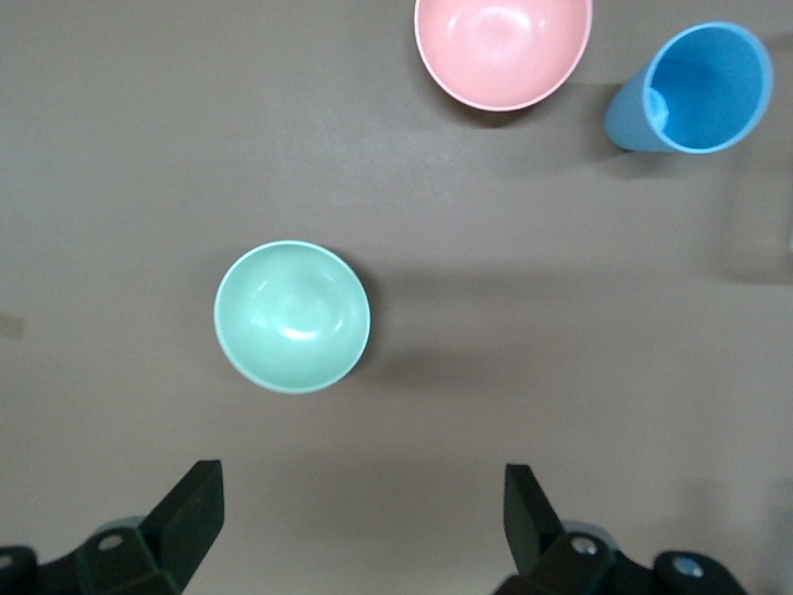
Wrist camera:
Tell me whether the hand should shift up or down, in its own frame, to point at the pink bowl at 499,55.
up
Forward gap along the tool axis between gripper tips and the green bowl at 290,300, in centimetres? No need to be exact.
30cm
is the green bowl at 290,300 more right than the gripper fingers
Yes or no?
no
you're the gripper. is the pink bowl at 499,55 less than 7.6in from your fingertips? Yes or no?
no
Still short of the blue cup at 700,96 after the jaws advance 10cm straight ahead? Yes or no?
yes
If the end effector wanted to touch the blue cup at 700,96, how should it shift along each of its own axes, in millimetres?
right by 253mm, up by 195mm, forward by 236mm
